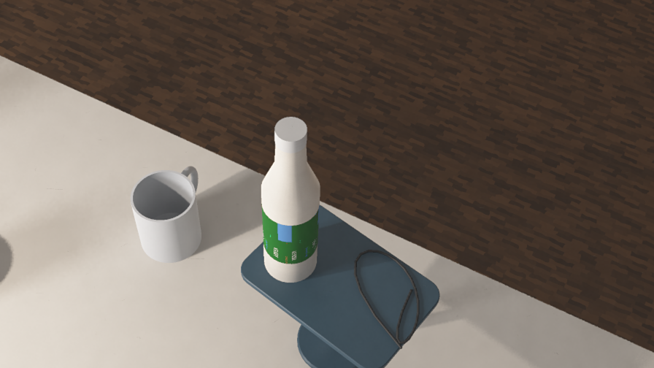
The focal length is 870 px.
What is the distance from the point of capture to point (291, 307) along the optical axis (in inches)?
37.50

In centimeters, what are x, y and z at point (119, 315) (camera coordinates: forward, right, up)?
(110.9, -26.6, -16.9)

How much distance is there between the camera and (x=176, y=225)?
109.4 cm

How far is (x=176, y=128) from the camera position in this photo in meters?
2.328

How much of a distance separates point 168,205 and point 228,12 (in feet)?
4.999

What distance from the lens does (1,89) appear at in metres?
1.331

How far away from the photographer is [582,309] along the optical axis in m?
2.044

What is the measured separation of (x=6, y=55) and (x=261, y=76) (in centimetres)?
73.2

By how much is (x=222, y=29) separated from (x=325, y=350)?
165.2cm

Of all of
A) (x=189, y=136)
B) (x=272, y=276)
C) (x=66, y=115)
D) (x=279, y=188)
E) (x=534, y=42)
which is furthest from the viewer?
(x=534, y=42)

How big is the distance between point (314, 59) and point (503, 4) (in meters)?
0.633

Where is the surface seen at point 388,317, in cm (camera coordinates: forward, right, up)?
(94.9, 6.8, -14.7)

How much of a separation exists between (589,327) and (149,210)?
1.974ft

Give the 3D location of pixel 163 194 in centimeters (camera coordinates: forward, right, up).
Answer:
(116.5, -22.0, -1.4)

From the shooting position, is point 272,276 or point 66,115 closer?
point 272,276

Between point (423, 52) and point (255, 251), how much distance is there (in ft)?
5.413

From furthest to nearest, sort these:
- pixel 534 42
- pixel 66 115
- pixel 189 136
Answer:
pixel 534 42, pixel 189 136, pixel 66 115

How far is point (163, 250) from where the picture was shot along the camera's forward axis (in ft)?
3.718

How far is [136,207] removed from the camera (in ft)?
3.708

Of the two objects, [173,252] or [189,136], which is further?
[189,136]

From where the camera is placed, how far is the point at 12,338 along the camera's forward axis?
1.085 meters

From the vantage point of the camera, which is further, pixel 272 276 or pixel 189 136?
pixel 189 136

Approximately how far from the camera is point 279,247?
91.7cm
